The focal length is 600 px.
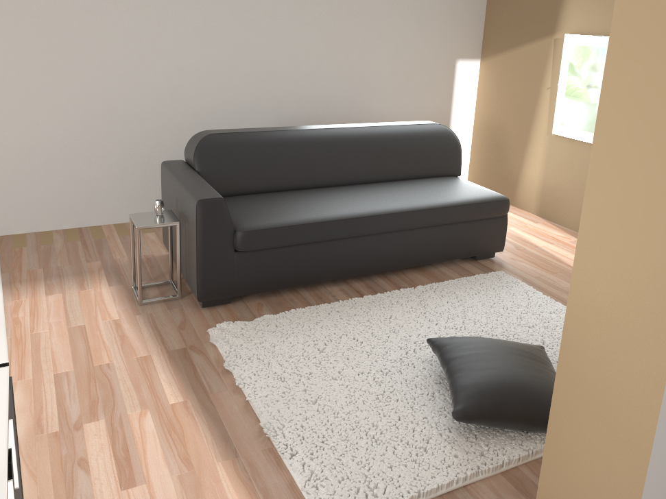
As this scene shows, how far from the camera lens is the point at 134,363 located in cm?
291

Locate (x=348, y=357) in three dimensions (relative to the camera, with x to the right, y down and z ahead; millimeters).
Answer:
(72, 513, 2995)

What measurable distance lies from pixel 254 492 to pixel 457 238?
7.69ft

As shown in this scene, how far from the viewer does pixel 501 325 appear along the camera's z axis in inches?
132

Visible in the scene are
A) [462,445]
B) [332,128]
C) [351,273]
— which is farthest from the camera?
[332,128]

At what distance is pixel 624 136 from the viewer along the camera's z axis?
1198 mm

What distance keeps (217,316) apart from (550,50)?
3.51 meters

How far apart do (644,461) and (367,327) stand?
2020mm

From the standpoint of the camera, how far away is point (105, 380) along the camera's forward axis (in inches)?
109

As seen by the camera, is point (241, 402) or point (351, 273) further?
point (351, 273)

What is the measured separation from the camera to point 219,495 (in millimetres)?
2204

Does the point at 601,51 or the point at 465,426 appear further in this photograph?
the point at 601,51

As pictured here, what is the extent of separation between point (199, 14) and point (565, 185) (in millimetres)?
3239

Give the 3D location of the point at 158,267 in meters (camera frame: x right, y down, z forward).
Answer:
(-1.12, 0.11, 3.92)

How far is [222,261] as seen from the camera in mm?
3343

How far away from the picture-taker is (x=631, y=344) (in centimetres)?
127

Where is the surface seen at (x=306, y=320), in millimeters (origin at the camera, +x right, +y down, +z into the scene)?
(-140, 374, 3306)

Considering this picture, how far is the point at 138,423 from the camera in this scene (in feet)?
8.28

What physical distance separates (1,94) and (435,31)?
358 centimetres

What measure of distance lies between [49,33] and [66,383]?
249cm

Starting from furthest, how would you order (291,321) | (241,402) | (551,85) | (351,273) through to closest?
1. (551,85)
2. (351,273)
3. (291,321)
4. (241,402)

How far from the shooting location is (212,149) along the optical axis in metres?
3.79

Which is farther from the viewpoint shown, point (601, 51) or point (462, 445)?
point (601, 51)
